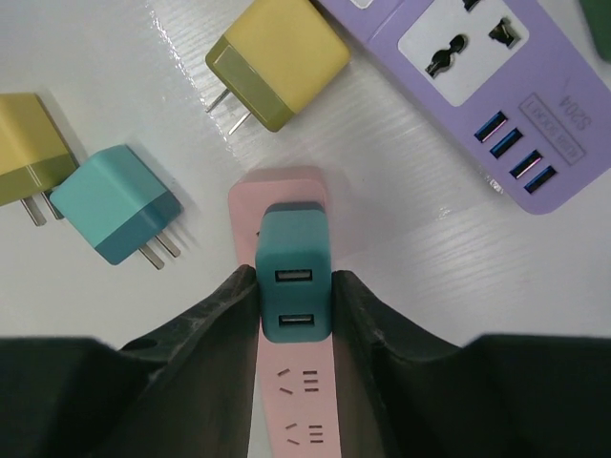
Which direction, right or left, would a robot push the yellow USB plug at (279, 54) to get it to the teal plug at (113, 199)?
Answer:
left
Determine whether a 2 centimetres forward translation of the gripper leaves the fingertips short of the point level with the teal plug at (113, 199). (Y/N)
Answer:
Y
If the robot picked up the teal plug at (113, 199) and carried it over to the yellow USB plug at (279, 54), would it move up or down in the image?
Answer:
up
